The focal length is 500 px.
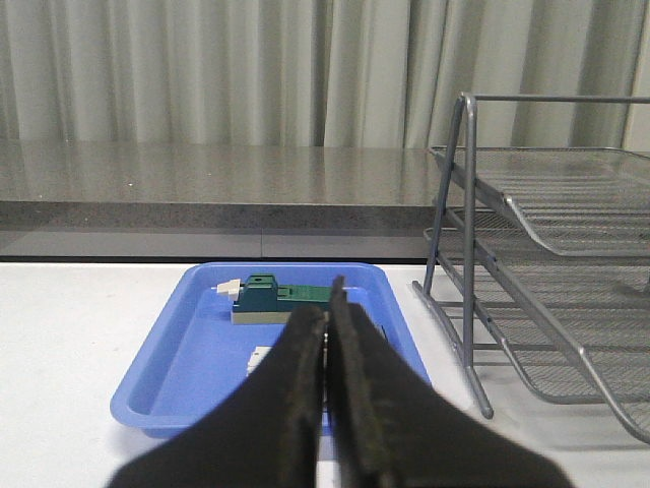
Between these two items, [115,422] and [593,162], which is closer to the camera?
[115,422]

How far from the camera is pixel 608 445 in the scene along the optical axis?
40.5cm

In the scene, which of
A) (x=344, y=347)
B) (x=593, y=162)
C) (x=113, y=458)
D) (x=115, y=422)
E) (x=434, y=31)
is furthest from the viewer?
(x=434, y=31)

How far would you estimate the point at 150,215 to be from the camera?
738 mm

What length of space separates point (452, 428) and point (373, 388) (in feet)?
0.046

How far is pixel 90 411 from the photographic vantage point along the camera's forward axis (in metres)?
0.433

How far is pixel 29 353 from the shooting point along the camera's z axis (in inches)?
20.42

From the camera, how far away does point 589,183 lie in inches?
24.05

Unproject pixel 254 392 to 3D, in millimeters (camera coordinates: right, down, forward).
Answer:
(-11, 27, 78)

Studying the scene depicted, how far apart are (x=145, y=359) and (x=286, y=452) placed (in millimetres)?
440

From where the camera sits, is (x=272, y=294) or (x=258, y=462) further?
(x=272, y=294)

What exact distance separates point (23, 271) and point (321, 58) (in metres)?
0.818

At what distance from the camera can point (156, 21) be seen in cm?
119.1

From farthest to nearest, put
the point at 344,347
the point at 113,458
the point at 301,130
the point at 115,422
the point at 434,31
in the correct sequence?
the point at 301,130 > the point at 434,31 > the point at 115,422 > the point at 113,458 > the point at 344,347

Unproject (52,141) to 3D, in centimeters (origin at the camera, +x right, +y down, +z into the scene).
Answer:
(-67.7, -19.7, 124.4)

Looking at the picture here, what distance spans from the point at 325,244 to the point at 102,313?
324 mm

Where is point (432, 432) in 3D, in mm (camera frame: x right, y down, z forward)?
(14, 27, 65)

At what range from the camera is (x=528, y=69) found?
4.115 feet

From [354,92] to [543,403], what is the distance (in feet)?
3.158

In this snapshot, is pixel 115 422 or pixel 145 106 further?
pixel 145 106

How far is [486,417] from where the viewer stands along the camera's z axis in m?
0.429

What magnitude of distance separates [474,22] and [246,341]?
103.0cm

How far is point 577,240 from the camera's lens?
0.439 metres
